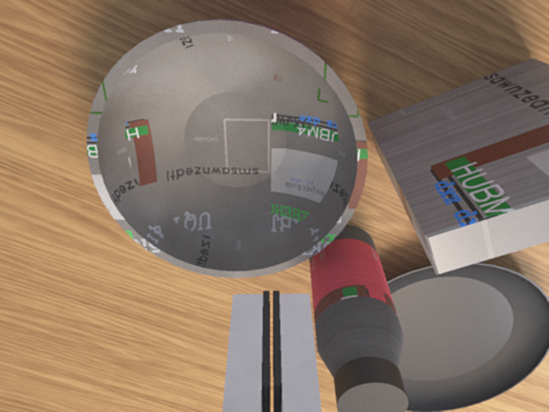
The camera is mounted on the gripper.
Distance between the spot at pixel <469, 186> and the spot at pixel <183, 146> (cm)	14.8 cm
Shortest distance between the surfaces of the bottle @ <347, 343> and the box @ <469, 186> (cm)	5.1 cm
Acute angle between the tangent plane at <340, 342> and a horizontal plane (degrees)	69°
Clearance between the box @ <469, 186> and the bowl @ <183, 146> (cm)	0.6 cm
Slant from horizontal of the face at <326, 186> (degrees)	43°
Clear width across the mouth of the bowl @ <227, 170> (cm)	12.2 cm
